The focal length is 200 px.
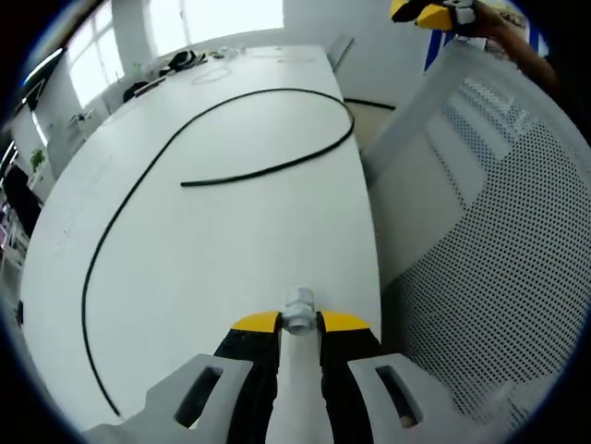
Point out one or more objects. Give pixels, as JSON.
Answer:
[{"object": "small pale cable gland", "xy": [298, 310]}]

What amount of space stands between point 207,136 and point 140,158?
0.500 feet

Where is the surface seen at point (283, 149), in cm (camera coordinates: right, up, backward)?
(-2.2, 10.7, -26.4)

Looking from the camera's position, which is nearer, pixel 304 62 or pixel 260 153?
pixel 260 153

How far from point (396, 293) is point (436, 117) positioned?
0.19 m

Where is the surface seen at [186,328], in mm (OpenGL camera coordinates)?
(-101, -94, -137)

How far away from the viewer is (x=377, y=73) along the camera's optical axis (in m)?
1.65

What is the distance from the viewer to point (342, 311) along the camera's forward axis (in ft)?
0.50

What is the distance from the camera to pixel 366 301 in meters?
0.16

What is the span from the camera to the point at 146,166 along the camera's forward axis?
257mm

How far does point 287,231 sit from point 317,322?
0.334ft

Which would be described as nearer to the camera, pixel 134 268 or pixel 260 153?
pixel 134 268

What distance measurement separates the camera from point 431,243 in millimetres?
156

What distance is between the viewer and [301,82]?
17.46 inches

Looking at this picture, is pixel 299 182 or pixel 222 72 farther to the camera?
pixel 222 72

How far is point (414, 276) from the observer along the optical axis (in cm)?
16.3

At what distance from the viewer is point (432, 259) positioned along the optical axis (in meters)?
0.15

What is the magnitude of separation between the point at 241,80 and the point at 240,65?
32.6 centimetres
